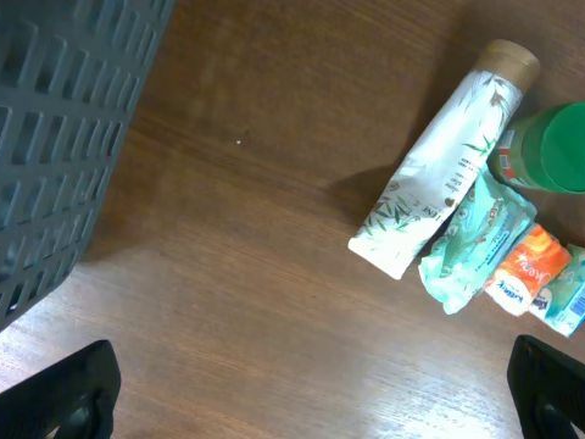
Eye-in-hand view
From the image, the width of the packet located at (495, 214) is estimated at 0.06 m.
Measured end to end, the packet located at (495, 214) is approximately 0.12 m.
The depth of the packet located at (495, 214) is 0.33 m.
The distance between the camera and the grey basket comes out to 0.17 m.
